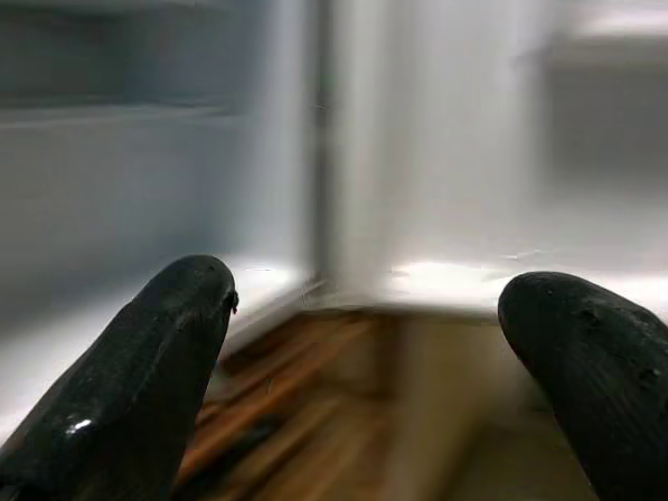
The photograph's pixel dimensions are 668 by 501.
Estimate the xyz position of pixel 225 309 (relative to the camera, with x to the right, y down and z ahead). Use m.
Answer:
(-0.023, 0.012, 0.096)

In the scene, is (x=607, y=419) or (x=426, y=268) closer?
(x=607, y=419)

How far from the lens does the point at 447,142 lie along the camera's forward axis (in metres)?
0.375

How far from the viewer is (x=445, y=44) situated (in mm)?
353

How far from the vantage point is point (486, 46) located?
13.57 inches

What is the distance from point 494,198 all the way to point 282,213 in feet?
0.669

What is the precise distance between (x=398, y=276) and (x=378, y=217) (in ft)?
0.184

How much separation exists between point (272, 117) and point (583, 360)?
1.309 ft

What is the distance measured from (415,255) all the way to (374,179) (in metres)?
0.079

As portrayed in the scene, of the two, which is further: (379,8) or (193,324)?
(379,8)

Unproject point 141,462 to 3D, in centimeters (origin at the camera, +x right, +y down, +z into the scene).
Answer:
(-2.7, 2.9, 6.3)

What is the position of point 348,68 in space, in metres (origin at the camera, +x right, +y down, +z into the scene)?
(0.012, -0.149, 0.368)

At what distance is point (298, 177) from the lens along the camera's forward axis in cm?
44.5

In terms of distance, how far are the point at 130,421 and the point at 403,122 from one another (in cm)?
35.4

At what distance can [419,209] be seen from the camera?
398mm

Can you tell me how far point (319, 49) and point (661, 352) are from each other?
37.9cm

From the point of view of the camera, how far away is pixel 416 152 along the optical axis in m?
0.383

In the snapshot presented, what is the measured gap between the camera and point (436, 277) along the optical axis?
15.85 inches

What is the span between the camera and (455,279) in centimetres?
39.9

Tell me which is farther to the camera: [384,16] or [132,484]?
[384,16]

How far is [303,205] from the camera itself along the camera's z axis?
45.4cm
